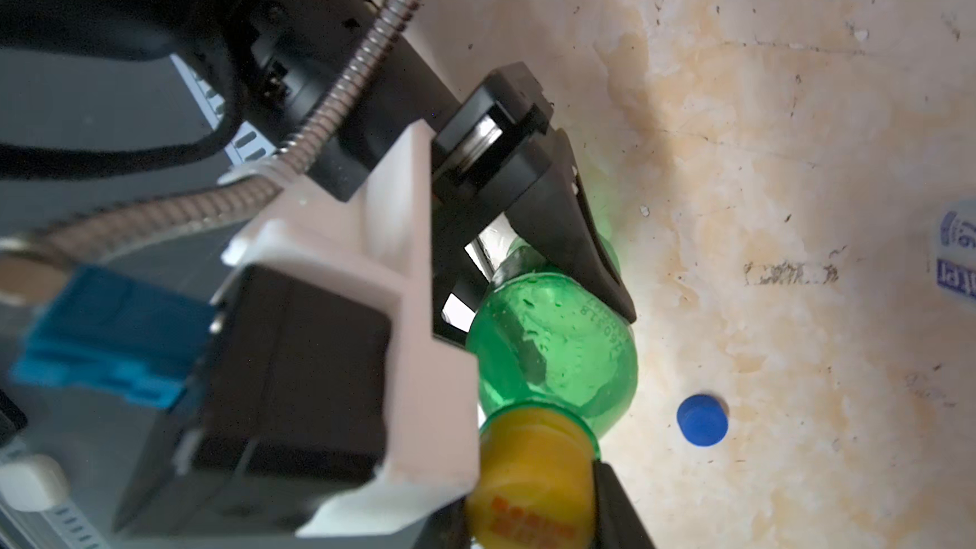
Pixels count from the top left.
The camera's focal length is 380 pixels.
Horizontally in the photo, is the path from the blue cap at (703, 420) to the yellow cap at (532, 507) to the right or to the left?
left

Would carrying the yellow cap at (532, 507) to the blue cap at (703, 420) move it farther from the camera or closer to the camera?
farther

